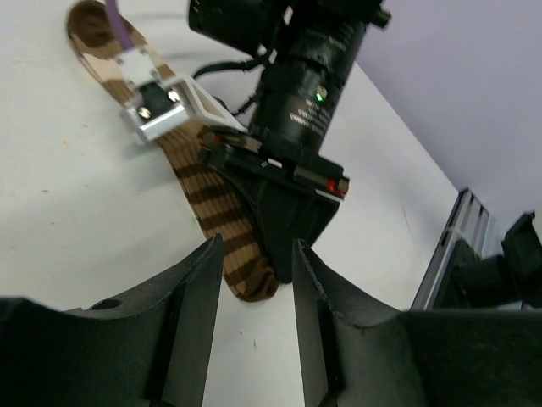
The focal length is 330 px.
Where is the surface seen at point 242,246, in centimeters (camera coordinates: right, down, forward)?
(-2.2, 3.3, 27.0)

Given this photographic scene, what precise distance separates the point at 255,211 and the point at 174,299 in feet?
0.507

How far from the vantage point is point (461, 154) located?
644 millimetres

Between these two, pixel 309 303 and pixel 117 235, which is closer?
pixel 309 303

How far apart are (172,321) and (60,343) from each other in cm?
3.5

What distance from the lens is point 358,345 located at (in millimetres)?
46

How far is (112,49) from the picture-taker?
11.64 inches

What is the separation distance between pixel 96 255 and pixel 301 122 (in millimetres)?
160

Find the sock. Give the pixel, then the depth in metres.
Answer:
(212, 199), 0.282 metres

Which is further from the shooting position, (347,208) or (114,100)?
(347,208)

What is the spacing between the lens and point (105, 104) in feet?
0.895

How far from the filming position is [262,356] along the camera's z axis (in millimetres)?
248

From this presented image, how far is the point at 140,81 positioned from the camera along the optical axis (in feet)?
0.600

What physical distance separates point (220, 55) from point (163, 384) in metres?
0.396

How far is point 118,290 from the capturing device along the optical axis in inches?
8.39

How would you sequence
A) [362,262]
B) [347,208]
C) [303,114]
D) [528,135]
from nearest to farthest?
[303,114] → [362,262] → [347,208] → [528,135]

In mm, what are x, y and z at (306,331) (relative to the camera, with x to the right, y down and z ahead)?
(10, 33, 88)

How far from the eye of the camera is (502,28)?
532 millimetres
